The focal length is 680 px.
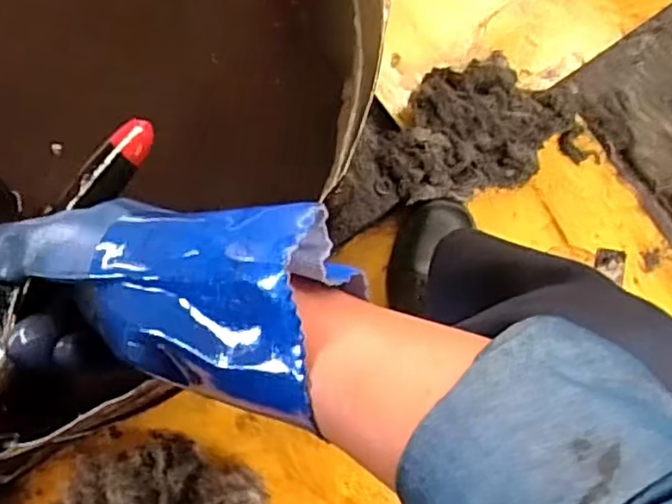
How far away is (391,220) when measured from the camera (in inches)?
29.83

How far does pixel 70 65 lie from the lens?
466mm

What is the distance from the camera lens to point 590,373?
0.255 meters

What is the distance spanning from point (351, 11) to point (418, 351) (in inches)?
11.54

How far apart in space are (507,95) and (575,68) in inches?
4.89

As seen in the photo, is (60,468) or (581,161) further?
(581,161)

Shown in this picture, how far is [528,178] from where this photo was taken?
765 mm

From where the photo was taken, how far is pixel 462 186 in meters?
0.748

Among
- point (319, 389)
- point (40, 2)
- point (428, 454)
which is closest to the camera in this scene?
point (428, 454)

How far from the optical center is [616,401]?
0.250m

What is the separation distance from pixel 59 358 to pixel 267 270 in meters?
0.142

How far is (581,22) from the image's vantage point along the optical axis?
82.6 cm

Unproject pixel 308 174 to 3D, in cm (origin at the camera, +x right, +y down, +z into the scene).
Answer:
(-1.8, -5.2, 46.4)

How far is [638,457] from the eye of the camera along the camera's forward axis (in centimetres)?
22.7

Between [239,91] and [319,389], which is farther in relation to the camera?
[239,91]

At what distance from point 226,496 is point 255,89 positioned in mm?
404

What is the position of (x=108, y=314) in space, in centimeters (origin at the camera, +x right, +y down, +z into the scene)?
(-10.7, 3.0, 32.5)

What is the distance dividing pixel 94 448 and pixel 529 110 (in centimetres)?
58.4

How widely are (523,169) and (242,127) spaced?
0.398 m

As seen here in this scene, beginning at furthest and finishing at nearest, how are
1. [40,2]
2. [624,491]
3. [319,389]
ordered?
[40,2]
[319,389]
[624,491]

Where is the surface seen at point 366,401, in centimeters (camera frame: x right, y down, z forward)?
(1.2, 6.0, 27.1)

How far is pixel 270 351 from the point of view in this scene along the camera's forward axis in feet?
0.947

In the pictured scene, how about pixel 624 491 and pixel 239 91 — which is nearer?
pixel 624 491
